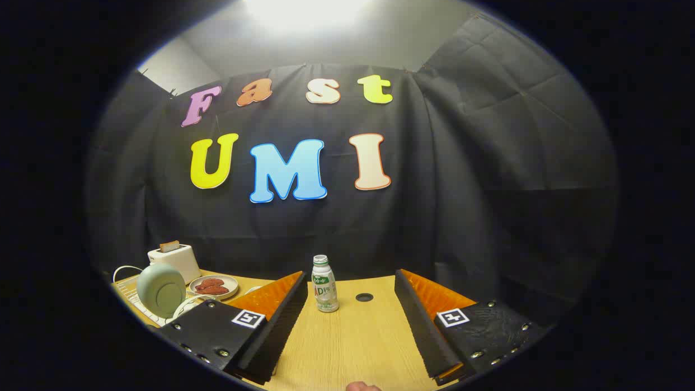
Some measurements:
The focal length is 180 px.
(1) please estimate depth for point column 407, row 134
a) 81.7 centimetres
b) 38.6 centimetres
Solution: a)
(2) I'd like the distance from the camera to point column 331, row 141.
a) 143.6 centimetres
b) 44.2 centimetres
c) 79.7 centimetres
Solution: c)
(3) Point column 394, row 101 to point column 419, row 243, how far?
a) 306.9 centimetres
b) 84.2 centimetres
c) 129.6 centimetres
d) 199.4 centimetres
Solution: b)
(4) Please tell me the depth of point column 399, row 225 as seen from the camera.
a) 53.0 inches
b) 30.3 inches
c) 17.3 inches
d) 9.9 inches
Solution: b)
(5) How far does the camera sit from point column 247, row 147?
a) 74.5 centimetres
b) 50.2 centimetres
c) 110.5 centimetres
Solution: a)
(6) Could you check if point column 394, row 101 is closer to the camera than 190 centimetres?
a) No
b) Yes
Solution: b)
